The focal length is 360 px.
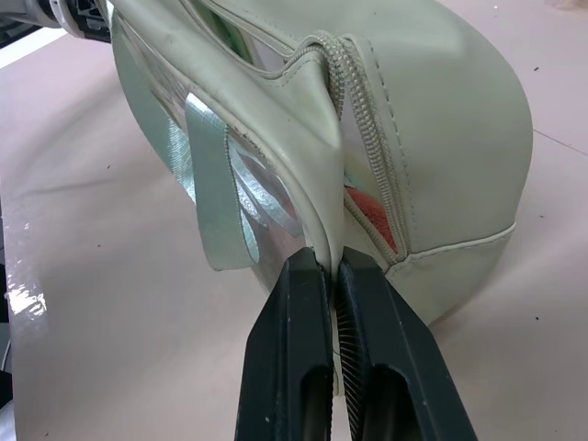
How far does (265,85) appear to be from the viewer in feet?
0.310

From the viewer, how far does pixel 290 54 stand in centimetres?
10.2

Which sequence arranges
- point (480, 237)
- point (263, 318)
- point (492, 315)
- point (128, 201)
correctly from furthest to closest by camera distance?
point (128, 201), point (492, 315), point (480, 237), point (263, 318)

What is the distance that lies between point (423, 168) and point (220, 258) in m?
0.108

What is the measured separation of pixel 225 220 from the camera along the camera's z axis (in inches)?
6.18

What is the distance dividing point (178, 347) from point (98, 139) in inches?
10.66

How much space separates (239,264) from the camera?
175 mm

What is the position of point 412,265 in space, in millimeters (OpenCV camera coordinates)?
(43, 16, 126)

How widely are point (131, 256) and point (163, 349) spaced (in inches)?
3.34

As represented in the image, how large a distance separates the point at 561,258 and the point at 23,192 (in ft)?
1.462

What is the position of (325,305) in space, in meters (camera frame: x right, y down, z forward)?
(0.007, 0.016, 0.069)

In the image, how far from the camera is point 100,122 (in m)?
0.401

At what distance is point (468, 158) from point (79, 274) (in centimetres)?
27.7

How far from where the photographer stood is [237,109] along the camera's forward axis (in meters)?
0.087

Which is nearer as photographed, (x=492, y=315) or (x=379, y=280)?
(x=379, y=280)

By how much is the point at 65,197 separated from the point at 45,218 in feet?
0.085

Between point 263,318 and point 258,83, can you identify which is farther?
point 258,83

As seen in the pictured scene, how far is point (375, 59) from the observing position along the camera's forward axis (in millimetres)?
91

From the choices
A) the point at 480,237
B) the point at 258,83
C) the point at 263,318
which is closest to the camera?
the point at 263,318

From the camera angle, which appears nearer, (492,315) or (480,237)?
(480,237)

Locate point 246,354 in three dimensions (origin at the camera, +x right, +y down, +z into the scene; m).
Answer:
(-0.008, 0.024, 0.064)

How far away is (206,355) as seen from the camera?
0.687ft

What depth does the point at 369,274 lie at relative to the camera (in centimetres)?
7.7
